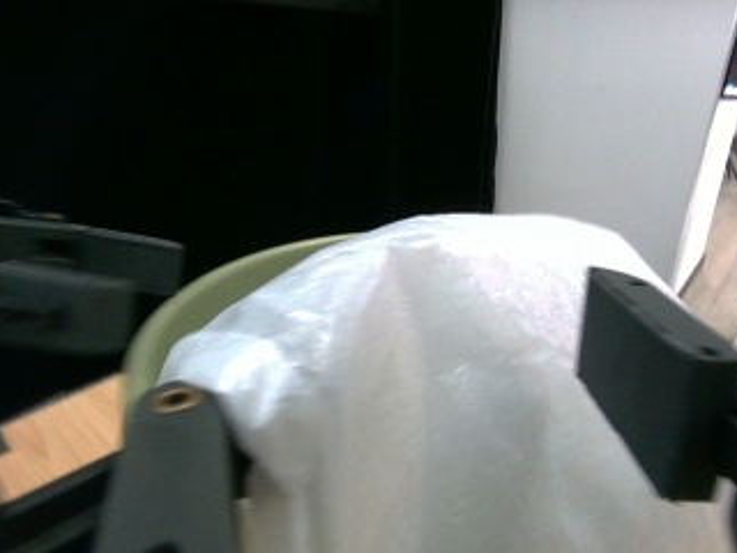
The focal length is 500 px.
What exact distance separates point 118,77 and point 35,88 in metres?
0.162

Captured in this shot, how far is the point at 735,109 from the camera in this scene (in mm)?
1787

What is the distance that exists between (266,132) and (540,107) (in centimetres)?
98.6

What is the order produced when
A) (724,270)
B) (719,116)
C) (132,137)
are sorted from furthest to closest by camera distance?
(724,270), (719,116), (132,137)

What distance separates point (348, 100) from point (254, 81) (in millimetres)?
327

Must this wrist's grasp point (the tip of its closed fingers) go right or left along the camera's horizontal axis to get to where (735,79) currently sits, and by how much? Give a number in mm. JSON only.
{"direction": "right", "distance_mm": 1109}

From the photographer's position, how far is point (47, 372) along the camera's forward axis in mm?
1263

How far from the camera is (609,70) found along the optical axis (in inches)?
62.65

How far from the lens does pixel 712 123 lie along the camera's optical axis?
1475 millimetres

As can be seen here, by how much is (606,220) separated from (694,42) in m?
0.611

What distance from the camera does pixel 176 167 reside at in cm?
133.0

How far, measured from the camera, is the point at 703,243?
2.121m

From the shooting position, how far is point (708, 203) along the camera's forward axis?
1.906m

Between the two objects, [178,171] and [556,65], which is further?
[556,65]

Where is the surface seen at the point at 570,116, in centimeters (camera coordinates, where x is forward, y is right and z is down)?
(171.6, 71.6, -56.8)

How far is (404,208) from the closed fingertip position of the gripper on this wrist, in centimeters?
164.4

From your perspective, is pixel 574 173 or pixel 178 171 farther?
pixel 574 173

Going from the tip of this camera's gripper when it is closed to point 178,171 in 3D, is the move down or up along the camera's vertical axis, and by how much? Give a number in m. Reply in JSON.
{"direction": "up", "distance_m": 0.279}

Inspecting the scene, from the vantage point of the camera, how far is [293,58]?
146.7cm

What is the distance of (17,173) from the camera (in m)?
1.093

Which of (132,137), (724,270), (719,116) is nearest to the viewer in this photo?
(132,137)

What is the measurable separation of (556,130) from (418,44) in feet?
1.953

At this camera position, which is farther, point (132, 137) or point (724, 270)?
point (724, 270)

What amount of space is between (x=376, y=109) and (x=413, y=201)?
336 millimetres

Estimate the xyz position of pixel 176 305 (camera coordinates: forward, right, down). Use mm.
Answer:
(232, -85, 13)

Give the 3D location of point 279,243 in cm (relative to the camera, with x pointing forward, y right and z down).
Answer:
(165.7, -28.3, -10.9)

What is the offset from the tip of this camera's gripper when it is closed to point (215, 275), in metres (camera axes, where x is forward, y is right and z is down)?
(0.148, -0.095, -0.007)
